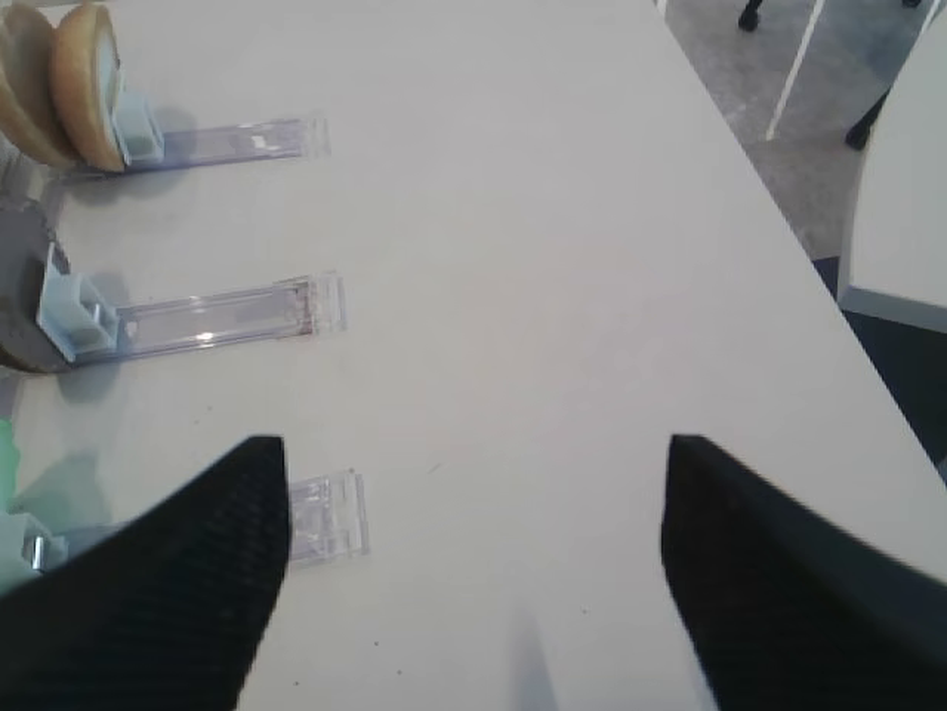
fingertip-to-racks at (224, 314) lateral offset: Left by 13.8 cm
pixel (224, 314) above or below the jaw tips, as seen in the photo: Above
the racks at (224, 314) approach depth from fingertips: 27.2 cm
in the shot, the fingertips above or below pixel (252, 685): Above
